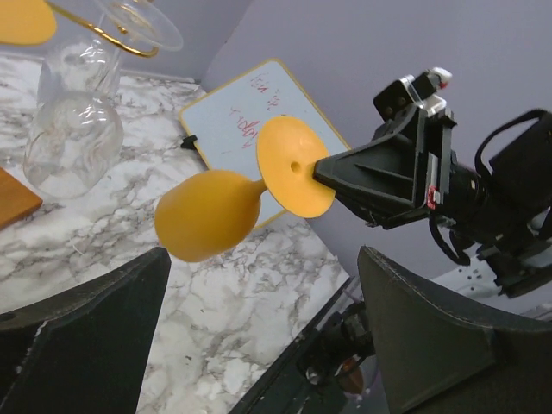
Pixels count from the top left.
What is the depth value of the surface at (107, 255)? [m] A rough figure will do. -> 0.49 m.
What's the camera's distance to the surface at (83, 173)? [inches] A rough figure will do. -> 12 in.
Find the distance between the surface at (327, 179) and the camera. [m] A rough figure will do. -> 0.24 m.
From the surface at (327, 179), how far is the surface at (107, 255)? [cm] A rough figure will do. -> 39 cm.
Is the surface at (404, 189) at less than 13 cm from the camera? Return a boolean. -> False
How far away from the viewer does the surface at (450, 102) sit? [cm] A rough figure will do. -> 73 cm.
